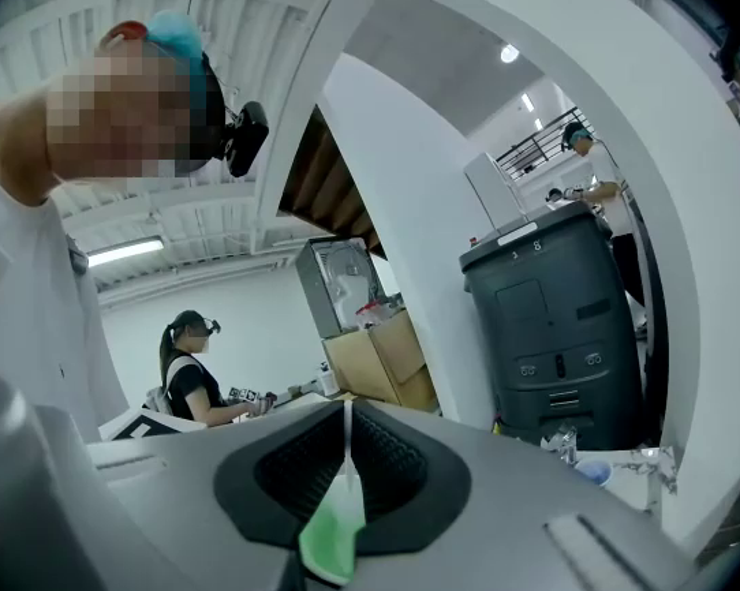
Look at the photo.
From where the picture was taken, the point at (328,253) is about 172.4 cm away.
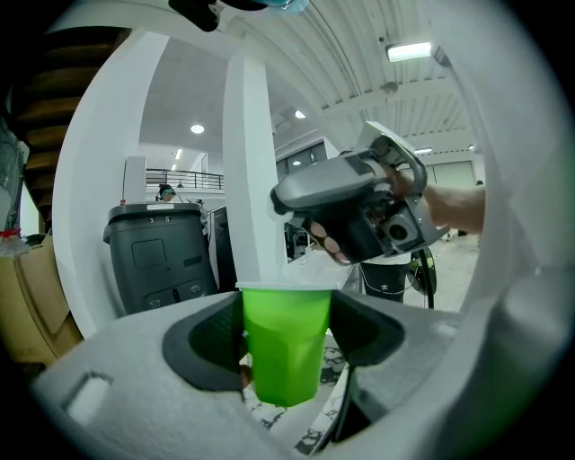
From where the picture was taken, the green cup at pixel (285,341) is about 6.6 cm away.
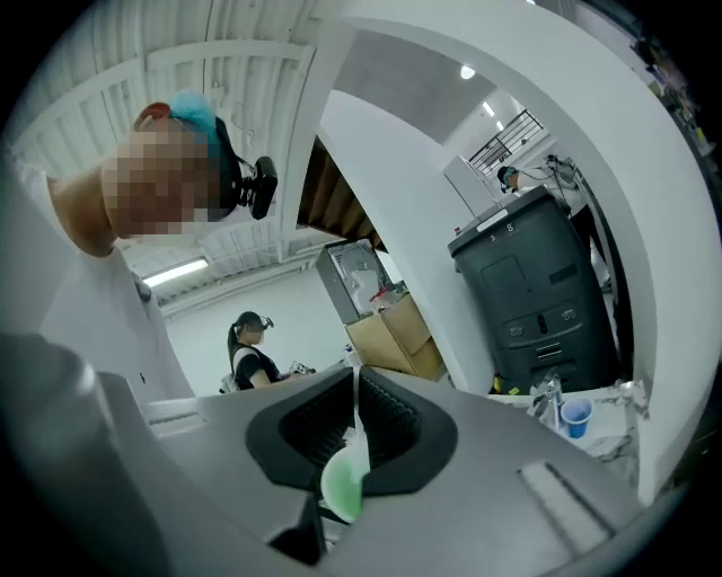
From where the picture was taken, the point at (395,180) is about 106.4 cm away.
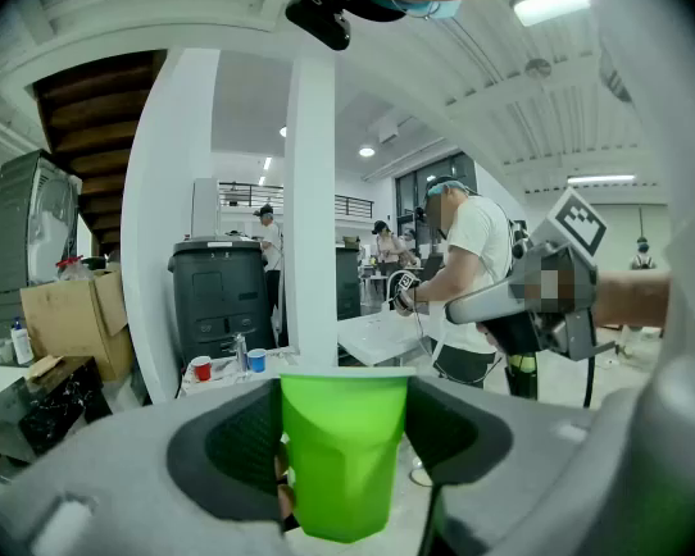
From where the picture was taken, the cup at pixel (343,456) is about 6.3 cm away.
